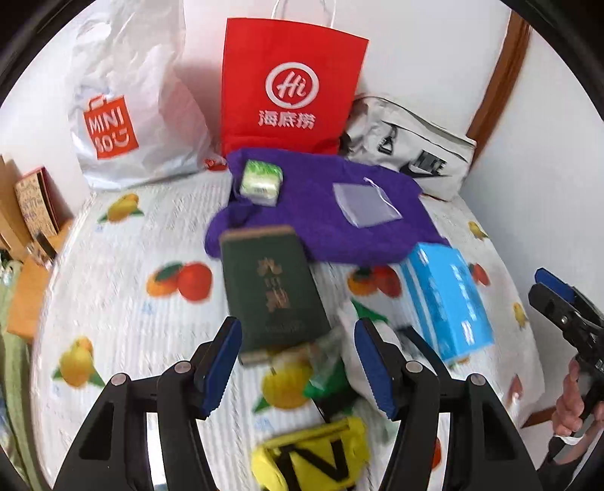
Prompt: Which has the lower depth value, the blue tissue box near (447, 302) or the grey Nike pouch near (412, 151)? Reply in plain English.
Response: The nearer to the camera, of the blue tissue box near (447, 302) and the grey Nike pouch near (412, 151), is the blue tissue box.

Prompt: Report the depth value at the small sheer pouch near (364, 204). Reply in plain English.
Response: The small sheer pouch near (364, 204) sits 36.1 centimetres from the camera.

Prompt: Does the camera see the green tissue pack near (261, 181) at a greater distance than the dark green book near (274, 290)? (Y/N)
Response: Y.

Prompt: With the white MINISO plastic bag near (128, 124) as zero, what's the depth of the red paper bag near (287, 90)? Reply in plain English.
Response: How much farther the red paper bag near (287, 90) is than the white MINISO plastic bag near (128, 124) from the camera: 9.6 centimetres.

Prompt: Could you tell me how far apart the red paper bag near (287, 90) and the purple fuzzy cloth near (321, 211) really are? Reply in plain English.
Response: In the real scene, the red paper bag near (287, 90) and the purple fuzzy cloth near (321, 211) are separated by 21.1 centimetres, point to point.

